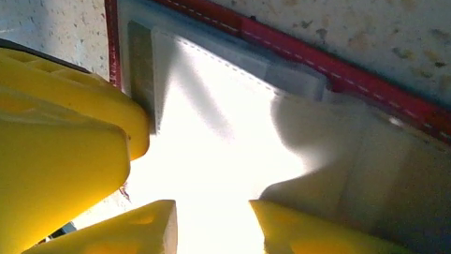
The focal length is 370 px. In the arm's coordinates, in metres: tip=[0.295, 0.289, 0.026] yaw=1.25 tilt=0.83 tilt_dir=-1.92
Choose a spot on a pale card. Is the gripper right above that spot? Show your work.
Pale card: at (215, 125)
Spot straight below the gripper: (242, 196)
Gap right in the image: about -0.010 m
Gap up in the image: about 0.019 m
Image right, in the arm's axes = (cos(yaw), sin(yaw)) = (cos(1.25), sin(1.25)) = (0.315, 0.949)
Image up, in the arm's axes = (-sin(yaw), cos(yaw)) = (-0.949, 0.315)
Move = gap right * image right + gap up * image up = -0.010 * (0.315, 0.949) + 0.019 * (-0.949, 0.315) = (-0.021, -0.004) m
New position = tip + move = (0.295, 0.289) + (-0.021, -0.004) = (0.274, 0.285) m
Distance to move = sqrt((-0.021)^2 + (-0.004)^2) = 0.021 m
Lined up (within 0.02 m)? 0.021 >= 0.02, so no
